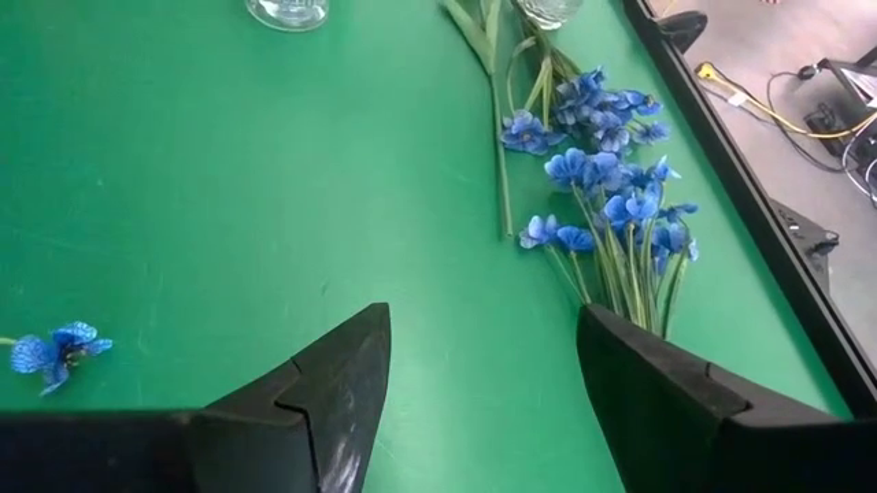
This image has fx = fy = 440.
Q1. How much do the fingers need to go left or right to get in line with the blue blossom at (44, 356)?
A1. left: 19 cm

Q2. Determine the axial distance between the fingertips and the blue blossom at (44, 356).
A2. 7 cm

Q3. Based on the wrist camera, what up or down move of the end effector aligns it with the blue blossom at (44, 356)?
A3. down: 6 cm

